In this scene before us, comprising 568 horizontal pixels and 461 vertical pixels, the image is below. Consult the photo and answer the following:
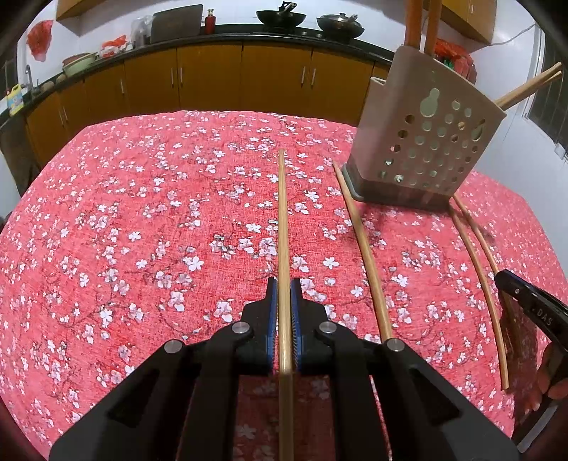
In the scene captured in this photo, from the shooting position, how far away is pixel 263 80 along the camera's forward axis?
3.356 ft

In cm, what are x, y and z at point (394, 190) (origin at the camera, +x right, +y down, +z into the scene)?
(10.6, -3.7, 18.7)

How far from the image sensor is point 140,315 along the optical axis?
0.341 ft

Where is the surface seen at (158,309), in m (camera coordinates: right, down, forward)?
(-0.075, 0.047, 0.110)

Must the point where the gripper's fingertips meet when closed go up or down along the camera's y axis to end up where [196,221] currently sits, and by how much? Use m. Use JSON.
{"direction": "up", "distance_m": 0.041}

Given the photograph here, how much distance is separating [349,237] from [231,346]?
0.124 meters

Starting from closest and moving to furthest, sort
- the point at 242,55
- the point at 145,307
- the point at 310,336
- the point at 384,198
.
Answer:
the point at 310,336
the point at 145,307
the point at 384,198
the point at 242,55

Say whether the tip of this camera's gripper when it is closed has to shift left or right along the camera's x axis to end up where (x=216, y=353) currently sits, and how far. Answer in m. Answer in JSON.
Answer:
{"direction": "left", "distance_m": 0.021}

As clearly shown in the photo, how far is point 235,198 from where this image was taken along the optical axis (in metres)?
0.175

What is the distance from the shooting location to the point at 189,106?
1091 millimetres

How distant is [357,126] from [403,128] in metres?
1.350

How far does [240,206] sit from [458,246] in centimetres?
22.0

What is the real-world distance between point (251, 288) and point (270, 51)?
1254mm

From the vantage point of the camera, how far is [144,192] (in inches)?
6.59

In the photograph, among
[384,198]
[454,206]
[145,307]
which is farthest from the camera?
[454,206]

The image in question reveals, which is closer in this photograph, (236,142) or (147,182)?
(147,182)

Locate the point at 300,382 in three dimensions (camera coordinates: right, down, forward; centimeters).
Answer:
(0.9, 8.1, 9.6)

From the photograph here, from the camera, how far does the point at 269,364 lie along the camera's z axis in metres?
0.062

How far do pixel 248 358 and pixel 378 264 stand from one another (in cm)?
12.2

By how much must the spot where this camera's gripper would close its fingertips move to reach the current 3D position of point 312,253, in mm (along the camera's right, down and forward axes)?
(20, -19, 20)

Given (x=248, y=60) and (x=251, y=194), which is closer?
(x=251, y=194)

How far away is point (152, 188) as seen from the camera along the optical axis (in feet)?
0.564

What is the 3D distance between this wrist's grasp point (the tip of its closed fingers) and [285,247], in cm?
2.6

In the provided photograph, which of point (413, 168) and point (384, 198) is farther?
point (384, 198)

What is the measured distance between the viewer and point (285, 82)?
3.413 ft

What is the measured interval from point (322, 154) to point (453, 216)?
178 mm

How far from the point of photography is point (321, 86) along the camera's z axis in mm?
1064
